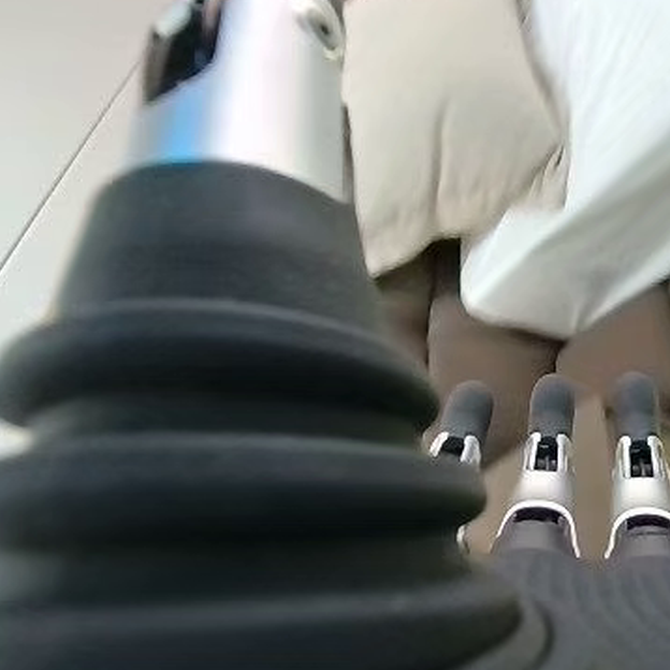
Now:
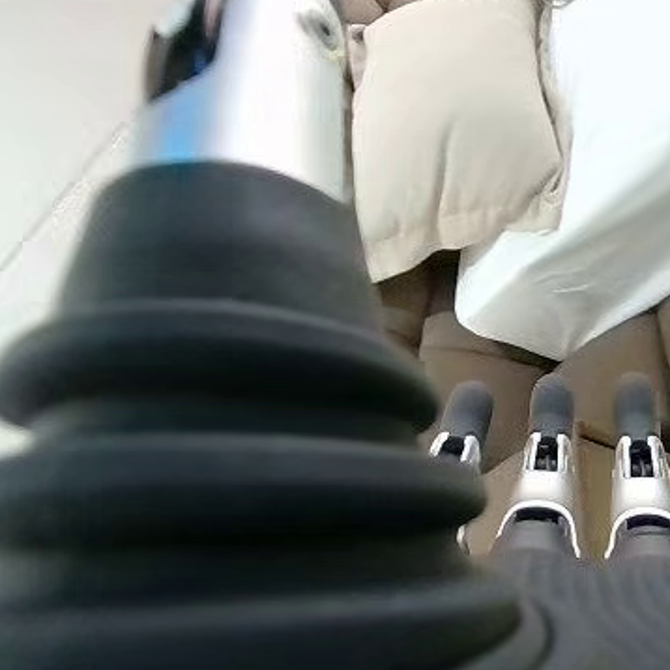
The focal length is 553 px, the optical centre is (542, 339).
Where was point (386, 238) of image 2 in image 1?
[385, 226]
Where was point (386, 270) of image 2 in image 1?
[386, 260]
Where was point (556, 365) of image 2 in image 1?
[564, 346]
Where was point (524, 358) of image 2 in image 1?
[533, 338]
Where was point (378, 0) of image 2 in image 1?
out of view
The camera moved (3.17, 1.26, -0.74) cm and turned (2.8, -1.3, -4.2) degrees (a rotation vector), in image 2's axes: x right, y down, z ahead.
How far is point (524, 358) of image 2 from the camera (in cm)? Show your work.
Match in image 1: (533, 338)
Lens distortion: small
Without the rotation = (533, 338) rotated by (-2.8, 1.3, 4.2) degrees = (545, 365)
Shift in x = 545 − 524 = 21 px
Pixels from centre = 545 − 542 = 3 px
Depth = (focal length × move right − pixels from centre × move ahead) / shift = (553 × 3.17 − 3 × (-0.74)) / 21 = (1753.01 − (-2.22)) / 21 = 1755.23 / 21 = 83.6 cm
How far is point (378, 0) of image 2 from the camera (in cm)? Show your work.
Match in image 1: out of view, so can't triangulate
Estimated depth ≈ 116.0 cm
